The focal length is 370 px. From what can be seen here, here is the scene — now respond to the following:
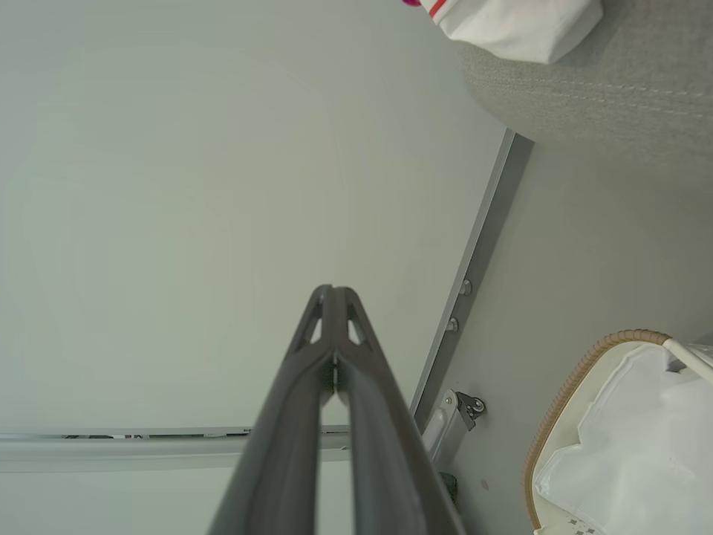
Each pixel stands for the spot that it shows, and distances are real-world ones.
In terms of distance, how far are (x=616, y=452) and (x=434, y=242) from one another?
431mm

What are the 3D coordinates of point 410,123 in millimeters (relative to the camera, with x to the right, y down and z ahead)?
(90, -244, 626)

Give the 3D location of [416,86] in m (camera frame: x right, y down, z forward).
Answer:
(0.097, -0.295, 0.600)

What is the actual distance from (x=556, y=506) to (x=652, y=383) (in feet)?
0.615

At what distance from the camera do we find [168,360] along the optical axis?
739 mm

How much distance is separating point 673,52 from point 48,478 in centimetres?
101.6

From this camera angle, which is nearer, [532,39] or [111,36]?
[532,39]

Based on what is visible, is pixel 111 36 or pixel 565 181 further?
pixel 565 181

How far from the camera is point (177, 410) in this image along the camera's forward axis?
80.9cm

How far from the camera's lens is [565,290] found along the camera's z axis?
0.618 meters

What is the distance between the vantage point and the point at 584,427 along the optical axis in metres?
0.436

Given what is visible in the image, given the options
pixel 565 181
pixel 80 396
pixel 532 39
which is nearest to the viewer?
pixel 532 39

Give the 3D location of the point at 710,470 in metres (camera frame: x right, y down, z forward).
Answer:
(0.344, 0.198, 0.365)

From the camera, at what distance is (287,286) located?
0.724 metres

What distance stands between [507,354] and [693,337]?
0.332 m

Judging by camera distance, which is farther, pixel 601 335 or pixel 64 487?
pixel 64 487

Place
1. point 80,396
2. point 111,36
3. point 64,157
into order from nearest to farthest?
point 111,36, point 64,157, point 80,396

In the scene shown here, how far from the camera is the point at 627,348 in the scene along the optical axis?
0.373m

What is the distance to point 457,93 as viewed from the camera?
24.35 inches

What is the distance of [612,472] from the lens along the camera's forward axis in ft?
1.447

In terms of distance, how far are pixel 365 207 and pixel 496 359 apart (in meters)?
0.413

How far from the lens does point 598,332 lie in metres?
0.556

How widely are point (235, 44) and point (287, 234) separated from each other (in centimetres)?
31.5
